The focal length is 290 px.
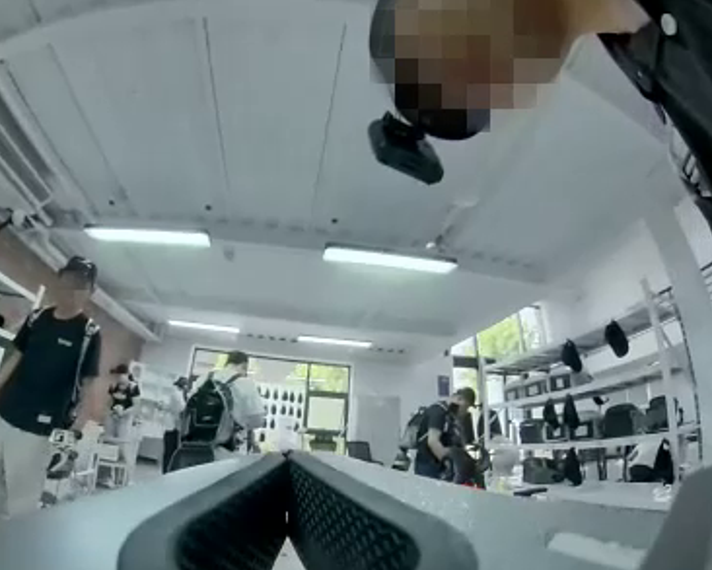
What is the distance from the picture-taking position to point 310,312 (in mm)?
4758

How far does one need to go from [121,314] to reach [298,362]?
12.339 ft

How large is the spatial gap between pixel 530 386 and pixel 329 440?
409.8cm

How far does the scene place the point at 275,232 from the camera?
285.6 centimetres

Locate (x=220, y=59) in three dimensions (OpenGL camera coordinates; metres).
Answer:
(-0.737, 1.388, -1.405)

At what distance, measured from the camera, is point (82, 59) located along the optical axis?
3.670 feet

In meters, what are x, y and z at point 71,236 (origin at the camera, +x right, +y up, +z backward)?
(-3.617, 0.710, -2.670)

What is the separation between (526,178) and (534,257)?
1.317 metres

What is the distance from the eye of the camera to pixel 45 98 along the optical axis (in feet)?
4.006

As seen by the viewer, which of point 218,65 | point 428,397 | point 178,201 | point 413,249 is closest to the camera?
point 218,65

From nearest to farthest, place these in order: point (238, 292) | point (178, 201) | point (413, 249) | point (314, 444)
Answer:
point (178, 201) → point (413, 249) → point (238, 292) → point (314, 444)

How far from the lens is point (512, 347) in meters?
8.639

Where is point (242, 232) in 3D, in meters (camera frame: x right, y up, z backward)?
(-1.124, 0.544, -2.773)

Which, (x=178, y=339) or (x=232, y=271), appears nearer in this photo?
(x=232, y=271)

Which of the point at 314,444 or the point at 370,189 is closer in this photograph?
the point at 370,189

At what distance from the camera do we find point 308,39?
1.385 meters

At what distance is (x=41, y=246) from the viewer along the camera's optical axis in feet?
7.180

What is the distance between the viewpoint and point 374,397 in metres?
5.931

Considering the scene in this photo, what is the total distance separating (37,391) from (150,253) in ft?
8.971

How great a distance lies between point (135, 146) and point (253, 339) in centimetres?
492.8

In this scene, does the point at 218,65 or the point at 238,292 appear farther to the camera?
the point at 238,292

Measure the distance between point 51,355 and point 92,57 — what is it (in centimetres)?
189.2

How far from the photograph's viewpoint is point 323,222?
2.828m
